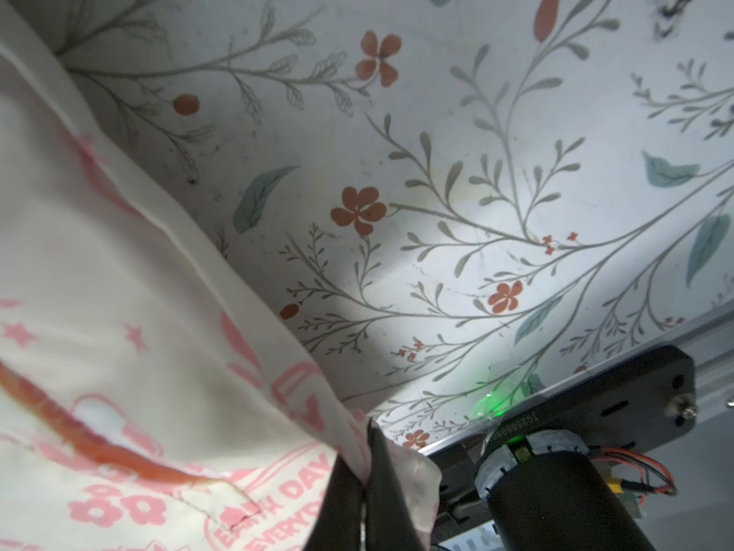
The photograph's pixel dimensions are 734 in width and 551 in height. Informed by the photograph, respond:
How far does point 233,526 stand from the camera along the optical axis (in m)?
0.162

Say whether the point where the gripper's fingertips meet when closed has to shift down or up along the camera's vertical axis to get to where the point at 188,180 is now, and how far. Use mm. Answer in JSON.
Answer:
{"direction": "up", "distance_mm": 81}

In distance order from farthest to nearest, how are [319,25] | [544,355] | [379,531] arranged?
[544,355]
[319,25]
[379,531]

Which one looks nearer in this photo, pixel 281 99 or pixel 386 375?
pixel 281 99

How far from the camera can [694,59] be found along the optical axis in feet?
0.363

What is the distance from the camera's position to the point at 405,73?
0.341 ft

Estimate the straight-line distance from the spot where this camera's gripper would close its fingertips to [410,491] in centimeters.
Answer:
5.9

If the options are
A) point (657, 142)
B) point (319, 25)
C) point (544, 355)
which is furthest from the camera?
point (544, 355)

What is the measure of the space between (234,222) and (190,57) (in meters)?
0.050

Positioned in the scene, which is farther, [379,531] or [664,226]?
[664,226]

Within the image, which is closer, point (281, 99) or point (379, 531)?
point (379, 531)

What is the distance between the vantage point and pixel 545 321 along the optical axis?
15.3 cm

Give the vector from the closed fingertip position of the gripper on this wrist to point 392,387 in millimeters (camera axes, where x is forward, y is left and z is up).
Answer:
(64, -11, -4)

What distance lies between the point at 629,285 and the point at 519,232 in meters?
0.068

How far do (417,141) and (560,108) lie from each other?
5.5 centimetres

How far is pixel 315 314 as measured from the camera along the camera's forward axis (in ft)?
0.455

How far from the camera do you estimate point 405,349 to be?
0.495 ft

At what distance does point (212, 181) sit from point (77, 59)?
4.7 cm

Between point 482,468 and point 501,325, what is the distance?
8.7cm

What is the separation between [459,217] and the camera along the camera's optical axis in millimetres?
127

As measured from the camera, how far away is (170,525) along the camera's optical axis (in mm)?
155

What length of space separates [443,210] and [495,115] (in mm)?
37

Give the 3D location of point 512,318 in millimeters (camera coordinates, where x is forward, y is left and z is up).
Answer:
(150, -71, -20)

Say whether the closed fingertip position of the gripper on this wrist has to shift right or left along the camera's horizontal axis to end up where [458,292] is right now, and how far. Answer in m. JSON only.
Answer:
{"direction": "right", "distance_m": 0.040}

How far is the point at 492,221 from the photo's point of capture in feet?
0.423

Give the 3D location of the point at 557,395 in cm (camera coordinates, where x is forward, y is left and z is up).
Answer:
(18.1, -11.2, -6.6)

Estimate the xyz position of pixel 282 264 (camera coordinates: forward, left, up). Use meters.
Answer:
(0.127, 0.035, 0.004)
